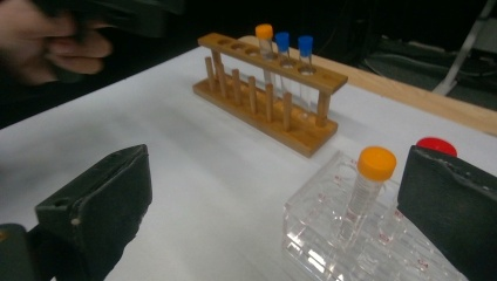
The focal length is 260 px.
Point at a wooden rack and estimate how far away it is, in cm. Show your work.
Position in the image: (270, 112)
Opposite edges: (254, 125), (276, 56)
Span in the image = √((276 - 254)² + (125 - 56)²) = 72 px
Physical span ≈ 9.7 cm
Distance from the camera = focal length × physical span / span in the image = 260 × 9.7 / 72 = 35.0 cm
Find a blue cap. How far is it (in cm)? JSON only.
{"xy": [304, 39], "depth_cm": 29.2}
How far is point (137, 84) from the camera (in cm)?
48.3
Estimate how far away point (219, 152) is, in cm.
33.6
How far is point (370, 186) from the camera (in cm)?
16.0
